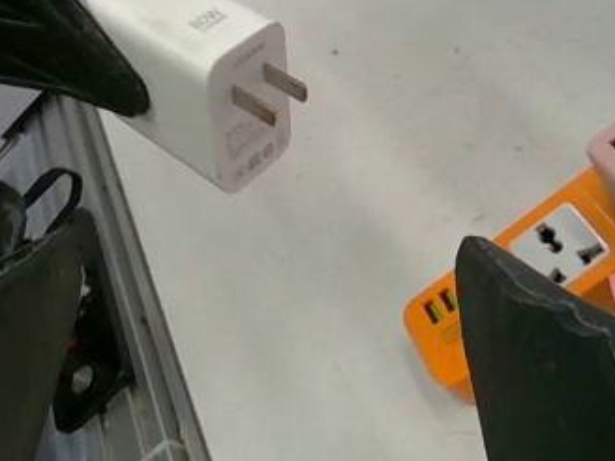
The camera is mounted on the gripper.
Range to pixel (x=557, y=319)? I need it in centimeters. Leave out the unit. 10.0
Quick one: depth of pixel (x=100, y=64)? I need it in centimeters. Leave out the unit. 21.5
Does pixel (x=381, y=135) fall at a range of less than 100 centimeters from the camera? Yes
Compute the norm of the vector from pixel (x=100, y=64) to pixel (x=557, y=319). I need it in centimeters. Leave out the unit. 16.1
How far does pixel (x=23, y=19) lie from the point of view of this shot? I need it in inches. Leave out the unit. 8.5
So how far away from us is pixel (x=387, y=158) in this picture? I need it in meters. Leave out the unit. 0.455
